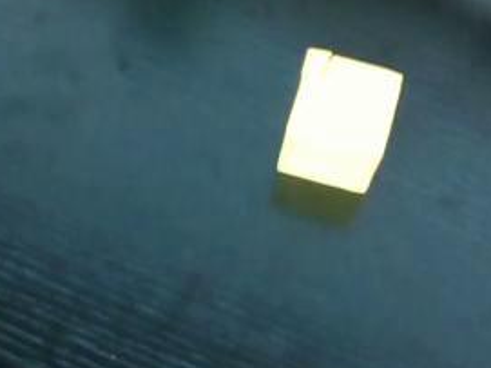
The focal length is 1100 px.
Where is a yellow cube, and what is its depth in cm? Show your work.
Location: (339, 122)
Edges: (324, 181), (356, 60)
Span in the image = √((356 - 324)² + (181 - 60)²) = 125 px
Physical span ≈ 4.7 cm
Distance = focal length · physical span / span in the image = 1100 · 4.7 / 125 = 41.4 cm
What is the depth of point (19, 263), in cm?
40.4
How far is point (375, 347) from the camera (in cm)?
39.8
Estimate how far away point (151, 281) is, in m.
0.403
